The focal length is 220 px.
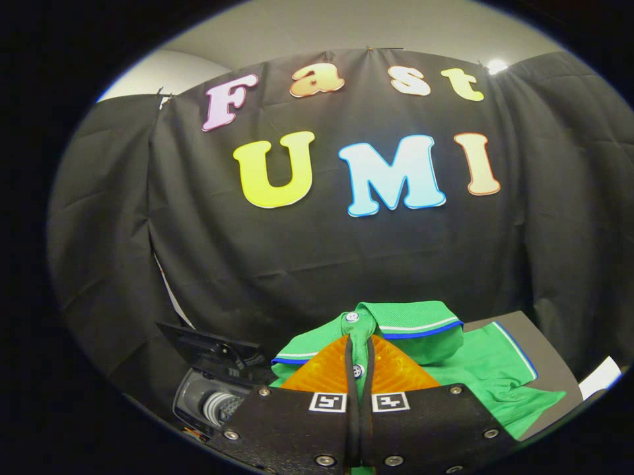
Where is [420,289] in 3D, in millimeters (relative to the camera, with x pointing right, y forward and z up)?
(386, 730, -231)

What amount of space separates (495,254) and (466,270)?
147 mm

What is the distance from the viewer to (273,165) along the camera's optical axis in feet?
2.50

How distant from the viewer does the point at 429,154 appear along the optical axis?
2.039ft

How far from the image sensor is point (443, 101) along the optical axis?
1.862ft

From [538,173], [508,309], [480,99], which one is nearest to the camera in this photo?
[538,173]

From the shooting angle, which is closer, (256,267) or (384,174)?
(384,174)

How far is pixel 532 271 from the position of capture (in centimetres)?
49.9

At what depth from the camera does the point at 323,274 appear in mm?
801

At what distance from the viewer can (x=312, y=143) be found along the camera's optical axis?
0.73m

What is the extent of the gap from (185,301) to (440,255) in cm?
106.8

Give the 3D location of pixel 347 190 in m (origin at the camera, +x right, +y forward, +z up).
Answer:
(0.103, 0.743, 0.189)

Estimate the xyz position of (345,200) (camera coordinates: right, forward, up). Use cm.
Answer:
(9.8, 75.0, 15.2)

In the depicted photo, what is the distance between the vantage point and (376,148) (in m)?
0.68

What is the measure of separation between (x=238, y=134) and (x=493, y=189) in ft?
3.33

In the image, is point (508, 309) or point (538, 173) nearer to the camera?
point (538, 173)

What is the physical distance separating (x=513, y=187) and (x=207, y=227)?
1.21 meters

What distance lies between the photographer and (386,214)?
2.355ft

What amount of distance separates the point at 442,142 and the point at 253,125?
2.378ft

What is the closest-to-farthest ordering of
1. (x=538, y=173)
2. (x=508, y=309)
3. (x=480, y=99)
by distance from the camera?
(x=538, y=173)
(x=480, y=99)
(x=508, y=309)

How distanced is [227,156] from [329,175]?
425 mm

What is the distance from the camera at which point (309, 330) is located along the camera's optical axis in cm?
84.2

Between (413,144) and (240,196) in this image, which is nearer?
(413,144)
